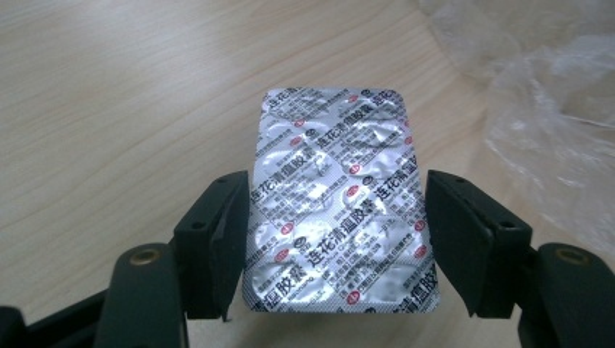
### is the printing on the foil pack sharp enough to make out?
the bigger characters are readable, but the small print is too fuzzy to read well.

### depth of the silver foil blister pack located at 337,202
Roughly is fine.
98 millimetres

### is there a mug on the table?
no, there's no mug in view.

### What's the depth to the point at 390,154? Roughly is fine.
110 millimetres

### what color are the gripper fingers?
the gripper fingers are black.

